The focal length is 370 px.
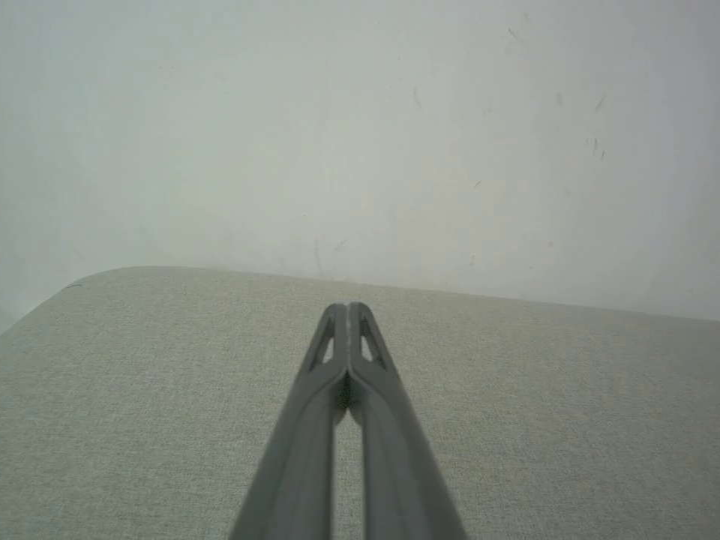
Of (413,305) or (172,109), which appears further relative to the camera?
(172,109)

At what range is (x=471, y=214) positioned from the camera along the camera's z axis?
59.0 centimetres

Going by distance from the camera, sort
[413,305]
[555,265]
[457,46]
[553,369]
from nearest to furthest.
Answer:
1. [553,369]
2. [413,305]
3. [457,46]
4. [555,265]

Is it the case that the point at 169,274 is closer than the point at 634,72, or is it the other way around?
the point at 169,274

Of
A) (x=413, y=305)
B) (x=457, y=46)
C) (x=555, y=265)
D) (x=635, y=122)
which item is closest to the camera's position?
(x=413, y=305)

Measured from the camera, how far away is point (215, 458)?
0.229 m

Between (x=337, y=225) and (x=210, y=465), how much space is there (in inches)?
16.41

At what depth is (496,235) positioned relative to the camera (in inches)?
23.97

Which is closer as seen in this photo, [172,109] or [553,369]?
[553,369]

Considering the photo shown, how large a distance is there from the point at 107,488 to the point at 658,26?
2.467ft

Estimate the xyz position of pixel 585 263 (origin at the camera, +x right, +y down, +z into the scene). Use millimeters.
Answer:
(390, -11, 639)

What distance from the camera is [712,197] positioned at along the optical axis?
1.920 ft

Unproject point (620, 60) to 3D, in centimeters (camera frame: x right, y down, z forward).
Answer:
(35.6, -28.7, 48.6)

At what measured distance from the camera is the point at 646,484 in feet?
0.799

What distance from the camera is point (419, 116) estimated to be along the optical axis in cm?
51.6

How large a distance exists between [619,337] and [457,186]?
0.960ft

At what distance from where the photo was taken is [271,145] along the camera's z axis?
1.739ft

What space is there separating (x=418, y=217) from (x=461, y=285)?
15.3 cm

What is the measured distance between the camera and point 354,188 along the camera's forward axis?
56.4cm

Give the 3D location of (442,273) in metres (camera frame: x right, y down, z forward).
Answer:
(0.141, 0.006, 0.640)

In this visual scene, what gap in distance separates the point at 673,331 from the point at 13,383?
2.256 feet

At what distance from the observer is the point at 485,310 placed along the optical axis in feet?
1.441

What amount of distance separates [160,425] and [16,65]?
0.548m
